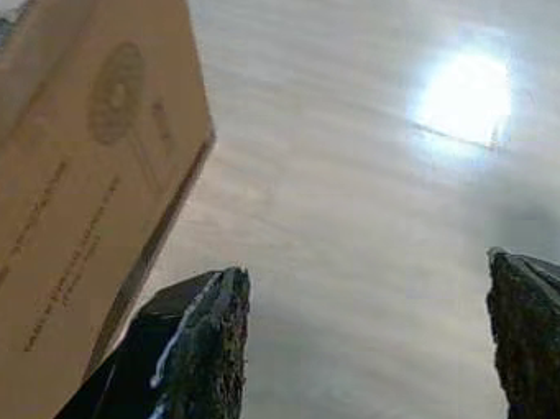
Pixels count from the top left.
1. Which object has the greater depth, the point at (x=493, y=161) or the point at (x=186, y=286)?
The point at (x=493, y=161).
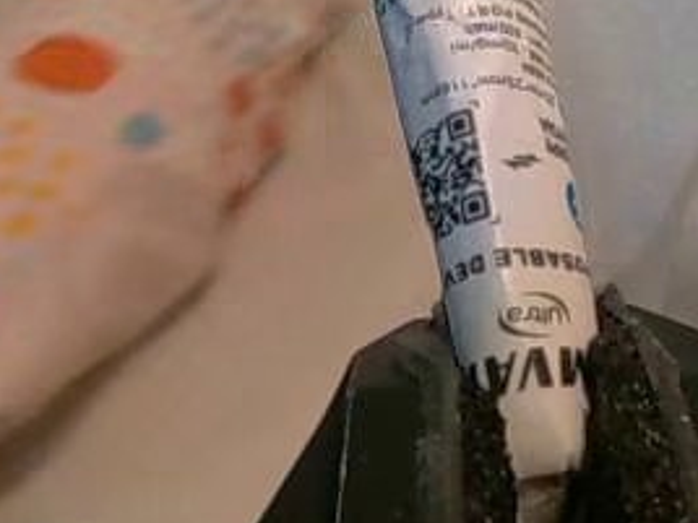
2. Which object has the greater depth, the point at (x=50, y=386) or the QR code at (x=454, y=170)?
The point at (x=50, y=386).
